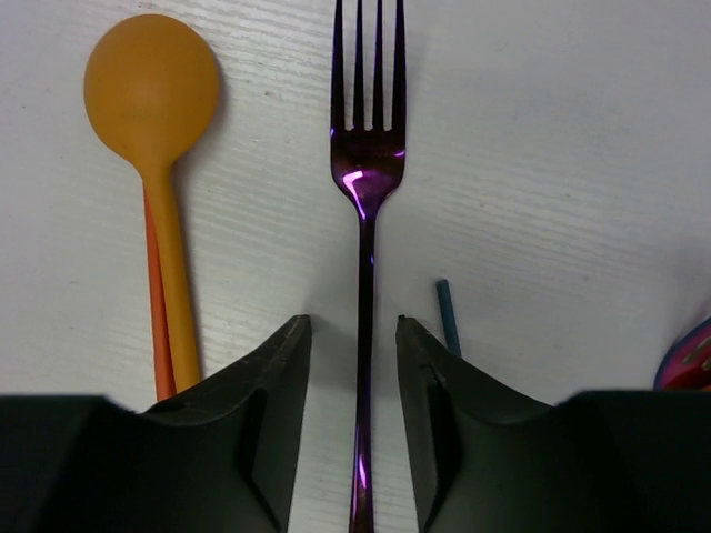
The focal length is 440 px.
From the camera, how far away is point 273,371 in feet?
0.309

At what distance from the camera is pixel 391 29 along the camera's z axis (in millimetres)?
130

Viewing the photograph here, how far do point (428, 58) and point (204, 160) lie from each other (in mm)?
76

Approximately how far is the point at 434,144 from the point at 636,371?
0.105 metres

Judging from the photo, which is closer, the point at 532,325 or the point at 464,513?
the point at 464,513

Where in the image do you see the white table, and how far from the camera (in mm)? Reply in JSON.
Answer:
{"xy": [556, 167], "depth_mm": 137}

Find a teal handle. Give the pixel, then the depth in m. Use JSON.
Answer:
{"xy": [447, 317], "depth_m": 0.147}

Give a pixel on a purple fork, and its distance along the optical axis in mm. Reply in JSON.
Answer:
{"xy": [364, 183], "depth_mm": 138}

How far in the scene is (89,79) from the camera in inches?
5.11

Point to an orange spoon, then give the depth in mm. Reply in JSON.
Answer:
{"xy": [152, 89], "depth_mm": 130}

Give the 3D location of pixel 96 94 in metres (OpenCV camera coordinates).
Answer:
(-0.076, -0.051, 0.129)

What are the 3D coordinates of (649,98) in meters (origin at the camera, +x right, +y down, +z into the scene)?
(0.091, -0.051, 0.132)

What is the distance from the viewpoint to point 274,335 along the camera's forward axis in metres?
0.121

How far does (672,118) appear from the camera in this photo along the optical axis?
0.435 ft

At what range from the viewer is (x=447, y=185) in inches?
5.49

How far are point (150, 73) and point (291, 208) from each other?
0.057 meters

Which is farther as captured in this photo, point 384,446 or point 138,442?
point 384,446

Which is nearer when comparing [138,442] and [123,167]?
[138,442]

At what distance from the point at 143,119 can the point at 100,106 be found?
0.013 meters

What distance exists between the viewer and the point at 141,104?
5.11 inches

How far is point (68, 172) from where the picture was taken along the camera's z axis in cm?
14.3
